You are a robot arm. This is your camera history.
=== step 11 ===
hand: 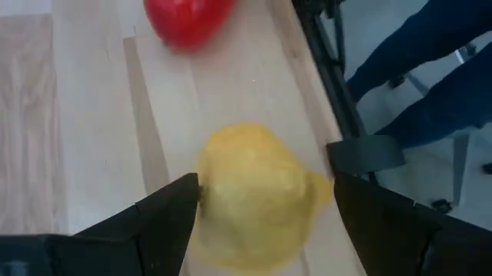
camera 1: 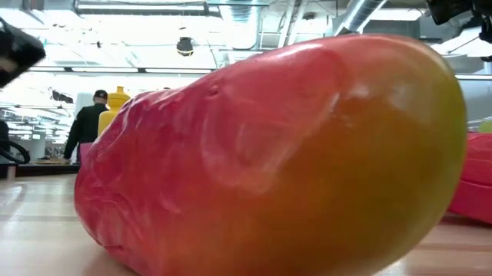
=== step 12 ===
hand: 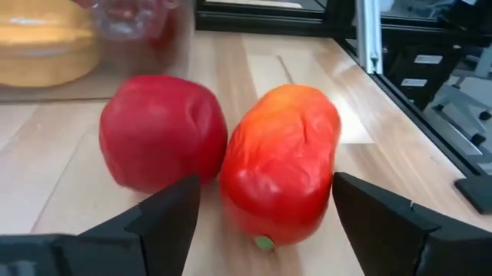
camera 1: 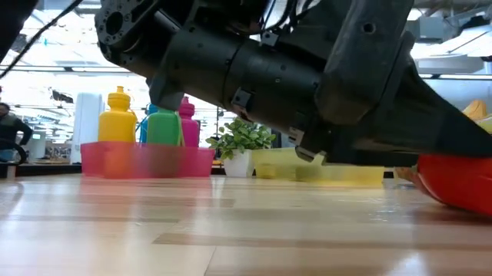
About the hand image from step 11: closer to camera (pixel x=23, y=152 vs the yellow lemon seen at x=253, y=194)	yellow lemon seen at x=253, y=194
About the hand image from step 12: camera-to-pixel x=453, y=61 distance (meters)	0.422
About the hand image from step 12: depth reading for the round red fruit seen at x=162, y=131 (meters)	0.113
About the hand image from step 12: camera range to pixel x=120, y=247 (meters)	0.049
